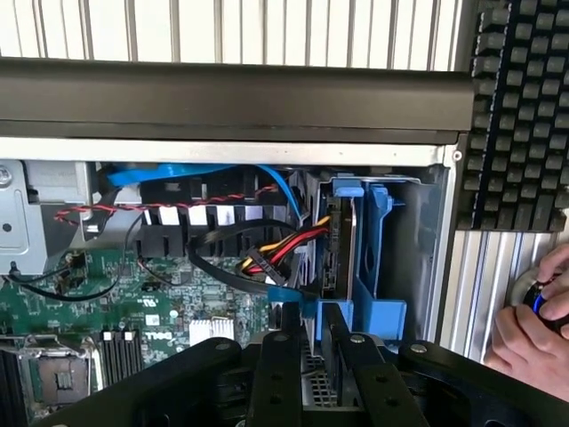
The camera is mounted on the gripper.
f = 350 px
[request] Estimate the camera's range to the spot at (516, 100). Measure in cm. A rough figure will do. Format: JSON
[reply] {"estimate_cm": 31}
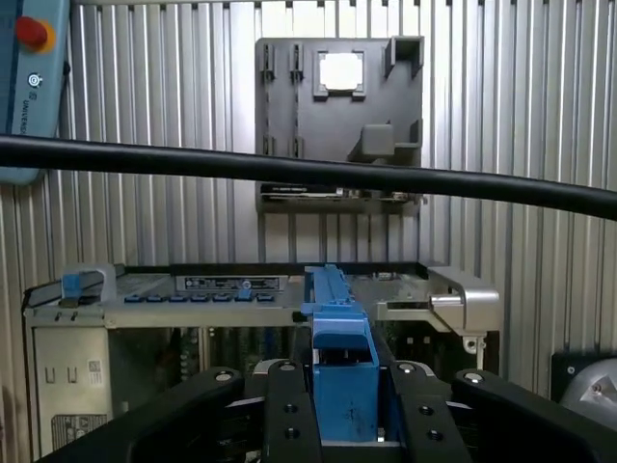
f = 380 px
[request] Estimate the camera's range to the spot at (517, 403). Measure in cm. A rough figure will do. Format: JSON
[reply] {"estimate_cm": 9}
